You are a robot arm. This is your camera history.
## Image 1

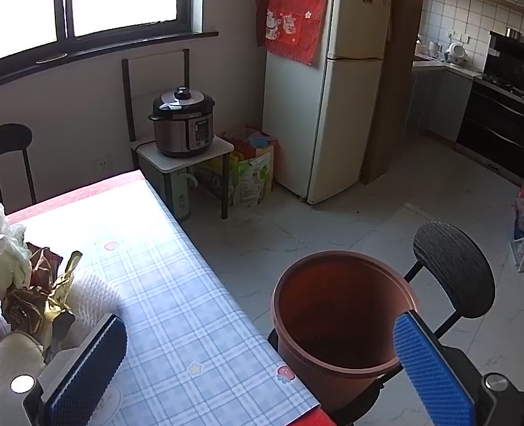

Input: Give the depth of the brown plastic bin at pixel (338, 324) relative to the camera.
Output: 0.68 m
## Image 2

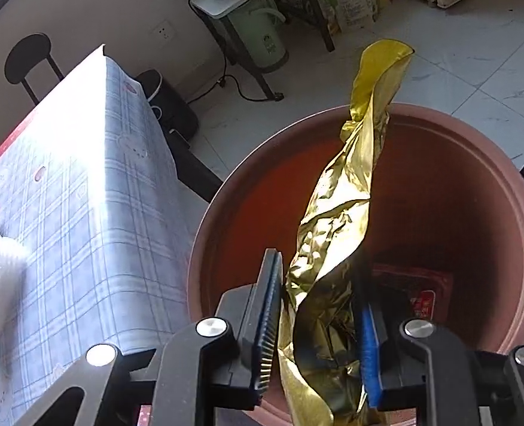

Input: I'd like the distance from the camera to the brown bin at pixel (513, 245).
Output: 0.21 m
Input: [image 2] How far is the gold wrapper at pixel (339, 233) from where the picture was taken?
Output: 0.11 m
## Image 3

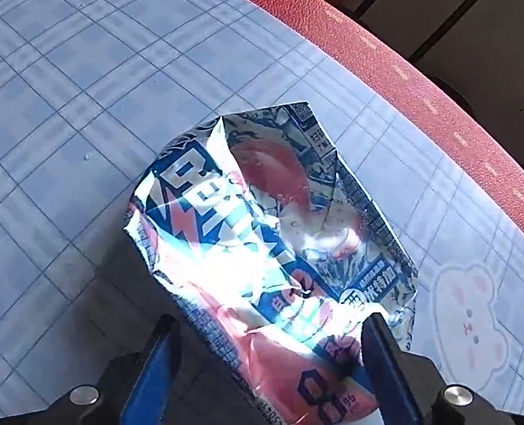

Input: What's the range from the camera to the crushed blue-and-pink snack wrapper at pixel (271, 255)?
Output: 0.13 m
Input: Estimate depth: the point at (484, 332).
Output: 0.17 m
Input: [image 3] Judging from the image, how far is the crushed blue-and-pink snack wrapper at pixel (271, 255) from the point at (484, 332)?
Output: 0.13 m
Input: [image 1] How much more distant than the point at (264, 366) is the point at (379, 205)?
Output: 1.62 m
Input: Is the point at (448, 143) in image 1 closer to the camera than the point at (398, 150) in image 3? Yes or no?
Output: no
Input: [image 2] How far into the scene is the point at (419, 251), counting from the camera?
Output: 0.39 m
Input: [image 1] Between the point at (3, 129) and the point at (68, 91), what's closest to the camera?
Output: the point at (3, 129)
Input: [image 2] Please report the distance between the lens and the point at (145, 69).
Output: 1.46 m
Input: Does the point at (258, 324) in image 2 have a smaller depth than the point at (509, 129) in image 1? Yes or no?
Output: yes
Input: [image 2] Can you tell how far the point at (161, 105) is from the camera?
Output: 1.34 m
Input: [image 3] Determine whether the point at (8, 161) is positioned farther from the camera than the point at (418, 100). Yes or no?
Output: no
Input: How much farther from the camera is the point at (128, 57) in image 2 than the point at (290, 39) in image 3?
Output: 1.17 m
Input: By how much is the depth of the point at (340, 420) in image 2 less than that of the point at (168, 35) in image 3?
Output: 0.10 m
